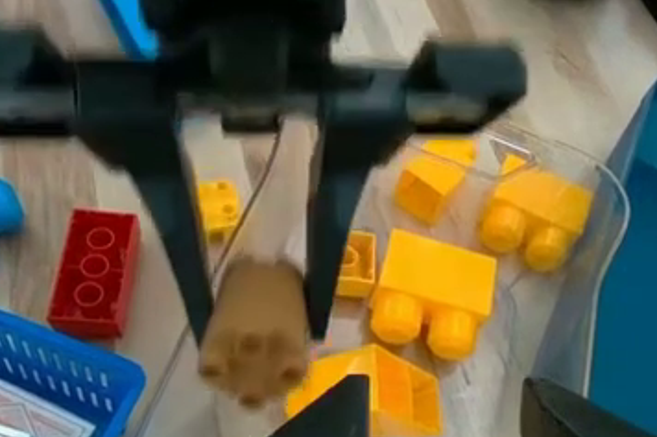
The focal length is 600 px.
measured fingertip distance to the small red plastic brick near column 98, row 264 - 25.7 cm.
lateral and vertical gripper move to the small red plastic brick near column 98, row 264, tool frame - 16.2 cm to the left / 3.5 cm down.
